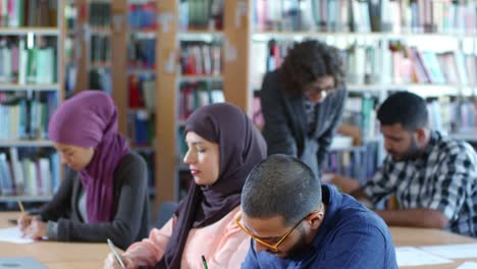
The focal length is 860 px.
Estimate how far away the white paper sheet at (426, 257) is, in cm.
335.5
